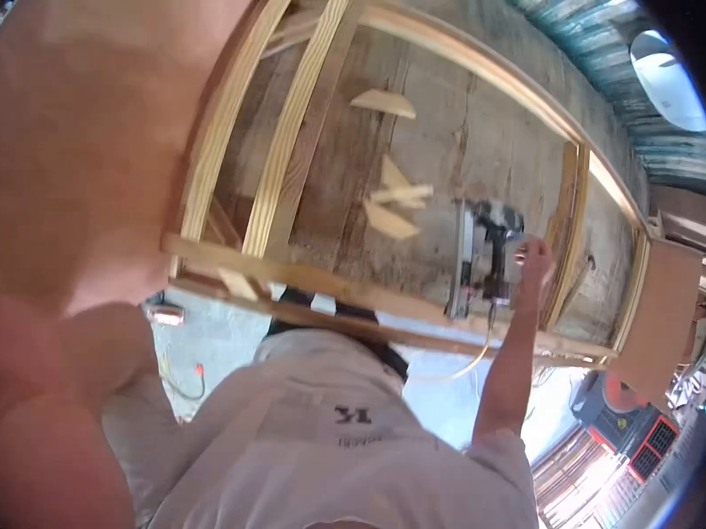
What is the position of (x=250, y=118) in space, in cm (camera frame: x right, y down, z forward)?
(-21.7, -32.7, 50.5)

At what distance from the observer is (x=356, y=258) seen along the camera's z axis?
1.976 feet

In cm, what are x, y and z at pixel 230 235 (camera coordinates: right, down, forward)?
(-25.3, -6.2, 52.1)

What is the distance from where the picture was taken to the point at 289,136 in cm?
43.3

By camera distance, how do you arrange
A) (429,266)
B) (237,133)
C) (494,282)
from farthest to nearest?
(429,266)
(494,282)
(237,133)

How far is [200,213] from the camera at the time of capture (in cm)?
42.8

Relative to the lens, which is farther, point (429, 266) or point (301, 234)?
point (429, 266)

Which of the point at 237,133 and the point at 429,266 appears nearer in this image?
the point at 237,133

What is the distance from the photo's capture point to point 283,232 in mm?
471

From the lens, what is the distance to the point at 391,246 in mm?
612

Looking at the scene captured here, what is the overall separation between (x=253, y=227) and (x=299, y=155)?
0.15m

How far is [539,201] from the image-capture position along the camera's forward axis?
26.79 inches

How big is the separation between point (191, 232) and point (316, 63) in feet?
1.33

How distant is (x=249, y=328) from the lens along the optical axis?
141.4cm

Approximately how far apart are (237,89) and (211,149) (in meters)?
0.13

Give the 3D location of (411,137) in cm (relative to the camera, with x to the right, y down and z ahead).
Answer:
(14.1, -29.4, 57.1)

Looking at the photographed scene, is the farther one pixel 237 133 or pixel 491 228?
pixel 491 228

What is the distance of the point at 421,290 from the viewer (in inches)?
25.33

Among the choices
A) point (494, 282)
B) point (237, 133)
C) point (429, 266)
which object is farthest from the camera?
point (429, 266)

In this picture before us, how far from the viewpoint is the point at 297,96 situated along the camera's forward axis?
420mm

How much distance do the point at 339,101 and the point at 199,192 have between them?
361 millimetres

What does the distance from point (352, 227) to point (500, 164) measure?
45.5cm

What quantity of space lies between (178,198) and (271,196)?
194 mm
